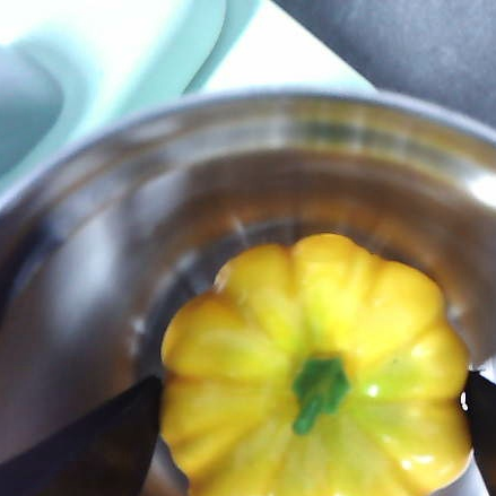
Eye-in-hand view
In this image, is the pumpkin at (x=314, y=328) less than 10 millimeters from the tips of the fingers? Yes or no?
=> no
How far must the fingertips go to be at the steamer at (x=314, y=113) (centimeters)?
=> 6.5 centimeters
